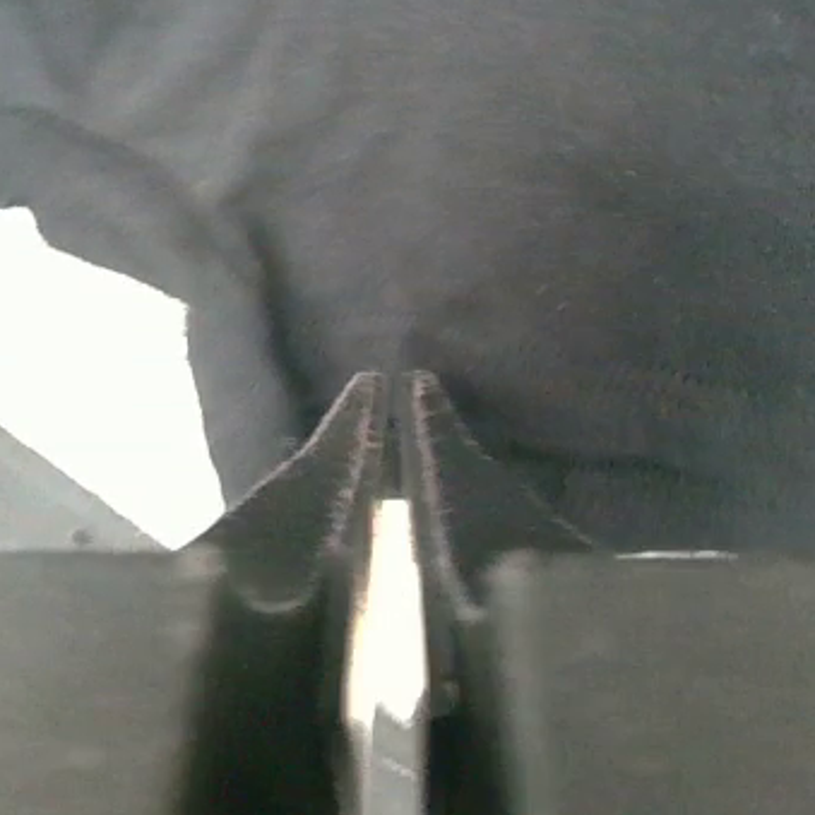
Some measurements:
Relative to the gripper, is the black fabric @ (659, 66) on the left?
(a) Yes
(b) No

b

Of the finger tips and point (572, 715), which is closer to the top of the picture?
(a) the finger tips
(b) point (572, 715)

a

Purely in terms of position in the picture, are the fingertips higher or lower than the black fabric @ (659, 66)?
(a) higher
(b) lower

b

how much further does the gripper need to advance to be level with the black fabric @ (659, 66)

18 millimeters.

